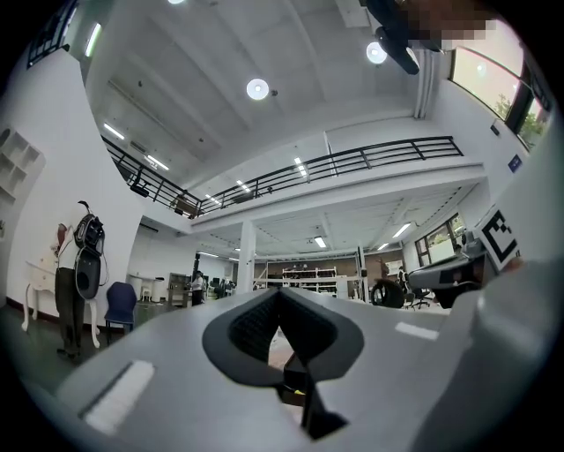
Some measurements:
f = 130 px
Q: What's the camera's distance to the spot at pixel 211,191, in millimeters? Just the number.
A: 7802
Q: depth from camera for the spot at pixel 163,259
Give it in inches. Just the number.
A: 152.7
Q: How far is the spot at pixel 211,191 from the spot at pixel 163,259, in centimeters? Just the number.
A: 519.7
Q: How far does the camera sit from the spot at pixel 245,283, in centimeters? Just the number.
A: 232.2
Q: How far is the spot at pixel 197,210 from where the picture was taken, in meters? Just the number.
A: 4.431
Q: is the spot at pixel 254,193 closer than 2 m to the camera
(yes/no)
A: no
